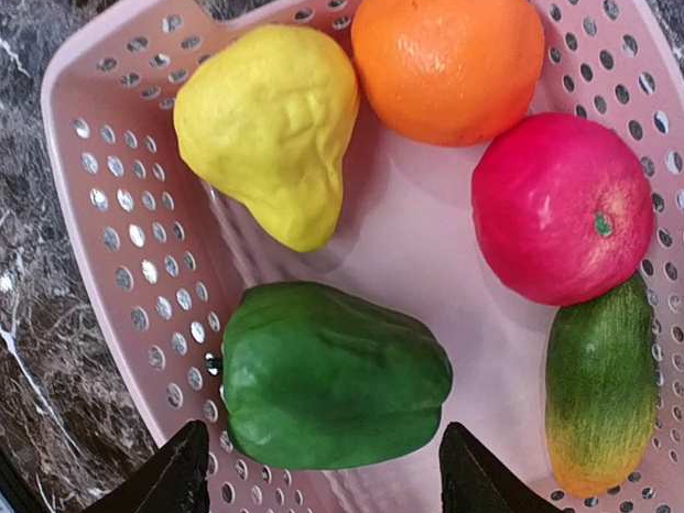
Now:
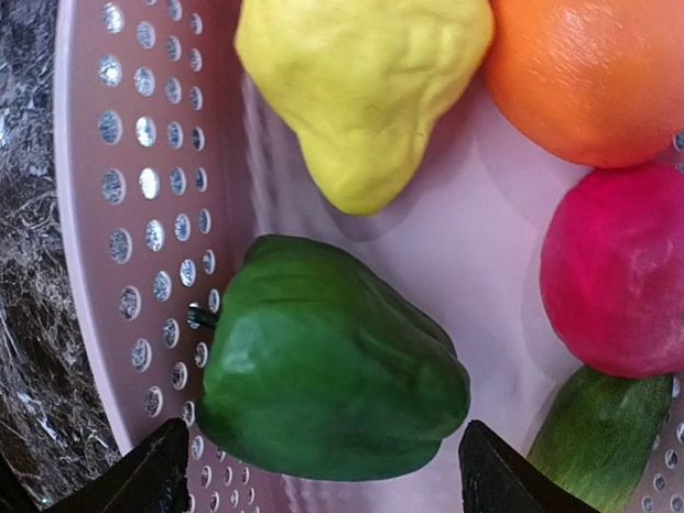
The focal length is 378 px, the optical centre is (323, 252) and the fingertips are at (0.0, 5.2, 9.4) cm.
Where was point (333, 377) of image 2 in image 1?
[312, 369]
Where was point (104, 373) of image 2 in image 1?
[150, 415]
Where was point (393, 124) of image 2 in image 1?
[306, 175]
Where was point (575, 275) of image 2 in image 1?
[493, 234]
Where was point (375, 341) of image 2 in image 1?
[338, 335]
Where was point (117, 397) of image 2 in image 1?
[163, 431]
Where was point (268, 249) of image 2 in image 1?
[250, 295]
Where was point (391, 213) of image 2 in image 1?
[342, 240]
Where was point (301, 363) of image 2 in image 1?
[285, 366]
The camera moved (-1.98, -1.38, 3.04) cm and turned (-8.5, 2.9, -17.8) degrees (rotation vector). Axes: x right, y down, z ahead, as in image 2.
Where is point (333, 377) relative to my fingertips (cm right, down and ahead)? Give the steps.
Match in image 1: (312, 369)
Lens distortion: small
Without the rotation = (312, 369) rotated by (8.5, -2.9, 17.8) degrees = (268, 300)
Disparity in y = 300 − 377 = -77 px
Pixels from centre = 300 − 252 = 48 px
Depth = (focal length × move down − pixels from centre × move ahead) / disparity = (378 × (-1.38) − 48 × 3.04) / (-77) = (-521.64 − 145.92) / (-77) = -667.56 / (-77) = 8.7 cm
Right of the camera = (x − centre x) × depth / focal length = (333 − 323) × 8.7 / 378 = 0.2 cm
Down from the camera = (y − centre y) × depth / focal length = (377 − 252) × 8.7 / 378 = 2.9 cm
From the fingertips = (right, down, depth) − fingertips = (0.2, 2.9, 8.7) − (0.0, 5.2, 9.4) = (0.2, -2.3, -0.7) cm
Would closing now pinch that exact spot? no
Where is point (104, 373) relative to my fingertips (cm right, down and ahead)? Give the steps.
Match in image 1: (150, 415)
Lens distortion: large, but it has little effect on this depth
Without the rotation = (150, 415) rotated by (8.5, -2.9, 17.8) degrees = (101, 295)
Disparity in y = 295 − 373 = -78 px
Pixels from centre = 295 − 252 = 43 px
Depth = (focal length × move down − pixels from centre × move ahead) / disparity = (378 × (-1.38) − 43 × 3.04) / (-78) = (-521.64 − 130.72) / (-78) = -652.36 / (-78) = 8.4 cm
Right of the camera ≈ -5.7 cm
Down from the camera ≈ 3.2 cm
From the fingertips = (right, down, depth) − fingertips = (-5.7, 3.2, 8.4) − (0.0, 5.2, 9.4) = (-5.7, -2.0, -1.0) cm
Would closing now pinch that exact spot? no
